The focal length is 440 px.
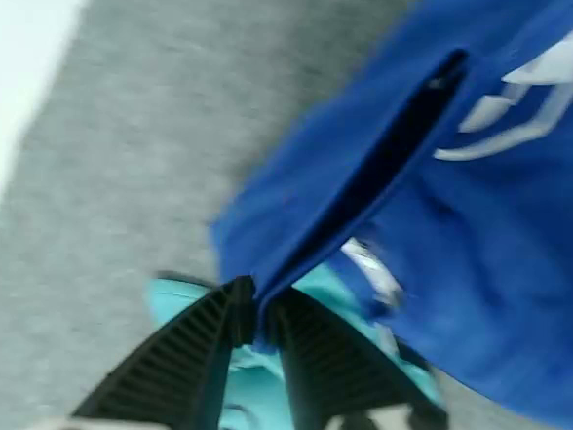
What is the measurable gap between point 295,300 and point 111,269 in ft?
0.819

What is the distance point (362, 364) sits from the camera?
0.094 meters

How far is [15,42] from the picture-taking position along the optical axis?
0.345 m

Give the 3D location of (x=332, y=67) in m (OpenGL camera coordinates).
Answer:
(0.027, 0.085, -0.256)

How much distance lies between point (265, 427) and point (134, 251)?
0.515ft

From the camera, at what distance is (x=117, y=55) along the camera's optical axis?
31.1 centimetres

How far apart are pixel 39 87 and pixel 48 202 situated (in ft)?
0.293

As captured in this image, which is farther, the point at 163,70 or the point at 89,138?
the point at 89,138

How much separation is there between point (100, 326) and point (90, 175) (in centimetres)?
11.6

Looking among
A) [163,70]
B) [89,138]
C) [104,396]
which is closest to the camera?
[104,396]

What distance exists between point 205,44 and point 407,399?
26.0 centimetres

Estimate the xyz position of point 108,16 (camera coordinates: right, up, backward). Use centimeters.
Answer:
(-12.5, 14.0, -31.0)

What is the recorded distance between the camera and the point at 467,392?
247mm

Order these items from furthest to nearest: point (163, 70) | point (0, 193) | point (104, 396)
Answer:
point (0, 193), point (163, 70), point (104, 396)

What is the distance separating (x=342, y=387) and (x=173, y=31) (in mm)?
271

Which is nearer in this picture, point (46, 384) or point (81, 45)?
point (81, 45)

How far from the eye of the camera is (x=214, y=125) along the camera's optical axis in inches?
11.33

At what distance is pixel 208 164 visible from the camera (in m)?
0.292

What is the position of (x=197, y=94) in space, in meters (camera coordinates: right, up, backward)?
(-0.059, 0.080, -0.290)

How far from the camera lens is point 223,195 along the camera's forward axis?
0.290 m

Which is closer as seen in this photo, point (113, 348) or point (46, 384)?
point (113, 348)

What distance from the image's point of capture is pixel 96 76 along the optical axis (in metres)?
0.319

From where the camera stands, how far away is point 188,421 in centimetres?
7.8
